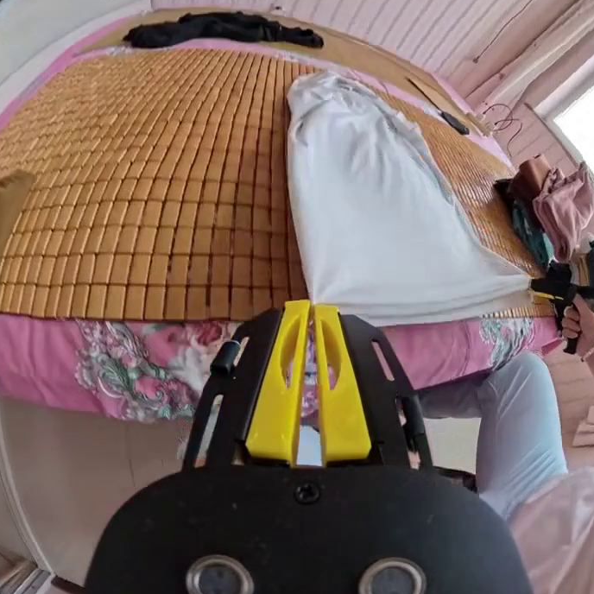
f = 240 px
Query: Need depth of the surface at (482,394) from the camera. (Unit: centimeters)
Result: 39.3 cm
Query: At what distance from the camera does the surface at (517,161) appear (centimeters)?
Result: 88.1 cm
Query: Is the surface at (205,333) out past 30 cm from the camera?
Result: no
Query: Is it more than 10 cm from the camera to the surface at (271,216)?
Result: yes
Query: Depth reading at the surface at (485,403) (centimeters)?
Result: 37.8 cm
